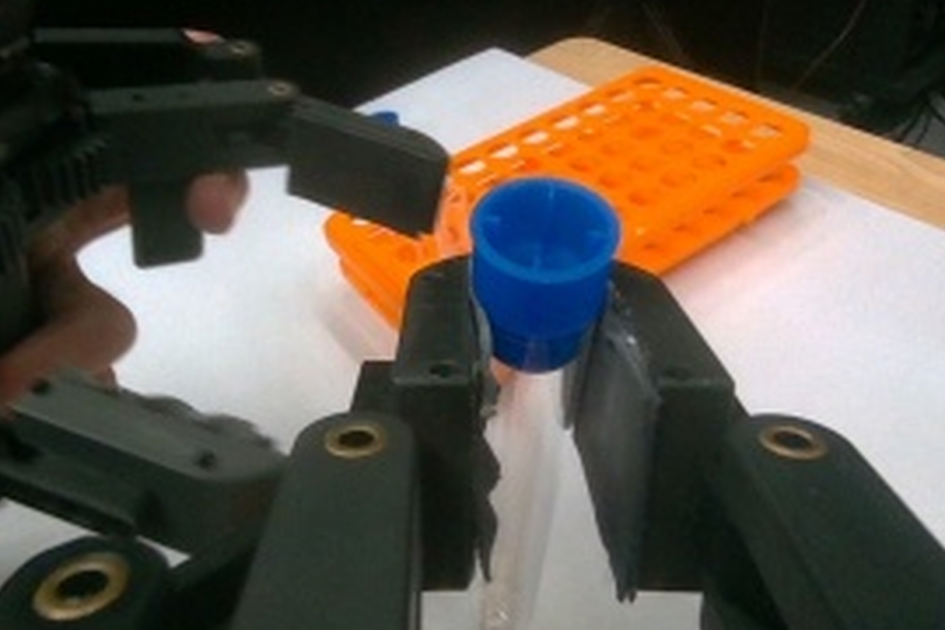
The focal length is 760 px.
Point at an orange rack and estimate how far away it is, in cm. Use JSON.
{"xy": [680, 148], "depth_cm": 40.8}
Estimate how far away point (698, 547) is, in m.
0.079
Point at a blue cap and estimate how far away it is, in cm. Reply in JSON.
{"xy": [544, 222], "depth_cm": 9.0}
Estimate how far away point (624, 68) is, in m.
0.631
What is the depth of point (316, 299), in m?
0.425
